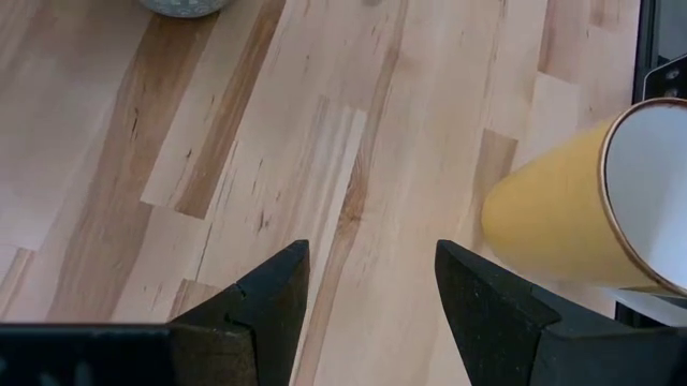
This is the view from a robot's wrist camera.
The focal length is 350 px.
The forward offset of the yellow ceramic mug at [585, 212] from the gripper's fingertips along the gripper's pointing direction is 55 mm.
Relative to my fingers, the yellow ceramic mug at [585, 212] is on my right.
